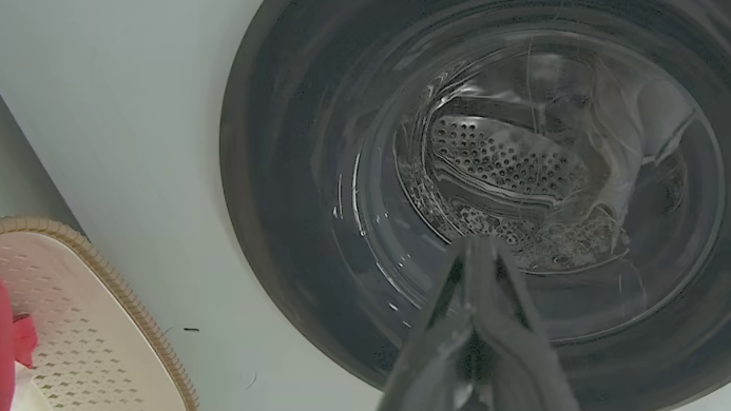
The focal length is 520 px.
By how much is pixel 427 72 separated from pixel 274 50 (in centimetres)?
10.4

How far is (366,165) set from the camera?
1.401 ft

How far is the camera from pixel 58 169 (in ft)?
1.66

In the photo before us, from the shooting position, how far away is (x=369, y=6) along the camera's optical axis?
34.4 centimetres

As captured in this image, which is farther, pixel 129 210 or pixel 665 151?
pixel 129 210

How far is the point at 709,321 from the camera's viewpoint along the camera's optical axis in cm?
37.8

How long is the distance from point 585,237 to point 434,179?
0.472 feet

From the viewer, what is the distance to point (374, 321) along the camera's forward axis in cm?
48.2

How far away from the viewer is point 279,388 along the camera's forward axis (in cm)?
58.8

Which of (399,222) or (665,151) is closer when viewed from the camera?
(665,151)

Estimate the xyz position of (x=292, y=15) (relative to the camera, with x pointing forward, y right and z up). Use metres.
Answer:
(0.354, -0.045, 0.123)

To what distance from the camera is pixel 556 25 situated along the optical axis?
330 mm

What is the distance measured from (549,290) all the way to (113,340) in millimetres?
385

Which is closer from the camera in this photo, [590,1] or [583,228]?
[590,1]

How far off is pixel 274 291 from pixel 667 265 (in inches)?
13.03

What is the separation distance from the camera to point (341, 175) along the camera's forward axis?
0.42 metres

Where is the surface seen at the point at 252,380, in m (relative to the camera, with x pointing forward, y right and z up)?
(0.591, -0.122, -0.194)

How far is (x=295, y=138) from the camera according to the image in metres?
0.40

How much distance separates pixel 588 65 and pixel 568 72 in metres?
0.01

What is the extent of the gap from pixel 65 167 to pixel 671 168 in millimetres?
507

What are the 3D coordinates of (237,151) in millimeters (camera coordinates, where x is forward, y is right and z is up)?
(406, -91, 39)
